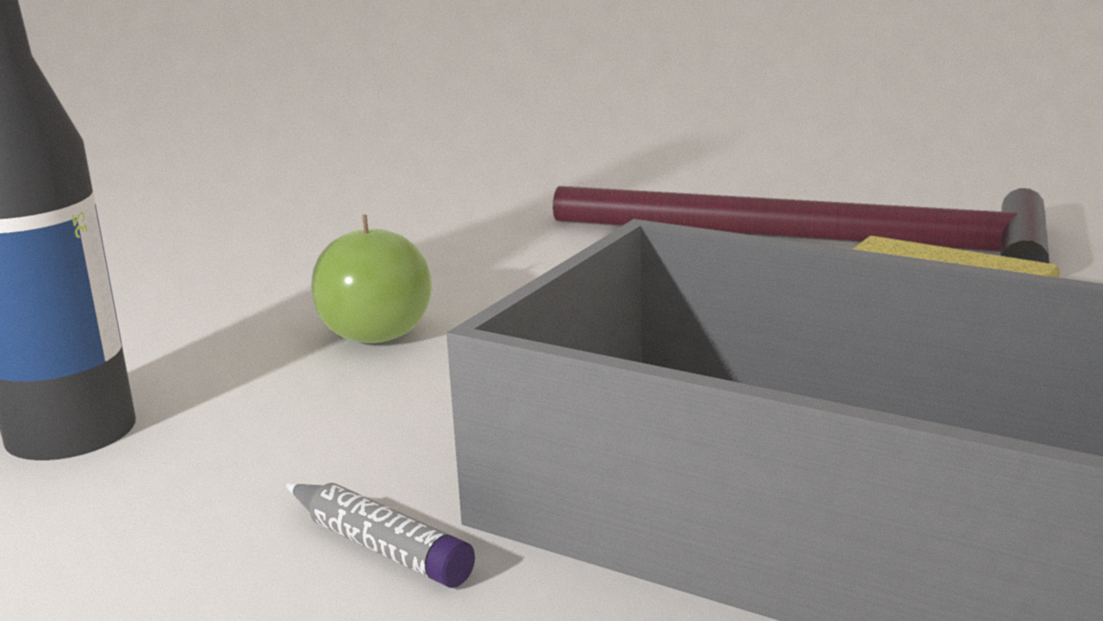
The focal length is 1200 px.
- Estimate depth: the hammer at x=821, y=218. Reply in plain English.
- Along the camera's viewing axis, the hammer at x=821, y=218 is 77.4cm out.
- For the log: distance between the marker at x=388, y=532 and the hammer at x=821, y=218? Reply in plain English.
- The estimated distance from the hammer at x=821, y=218 to the marker at x=388, y=532 is 42.4cm.
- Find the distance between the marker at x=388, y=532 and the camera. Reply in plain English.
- From the lens, the marker at x=388, y=532 is about 45.2cm away.
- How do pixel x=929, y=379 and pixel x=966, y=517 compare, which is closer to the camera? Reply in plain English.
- Between pixel x=929, y=379 and pixel x=966, y=517, the one that comes first in depth is pixel x=966, y=517.
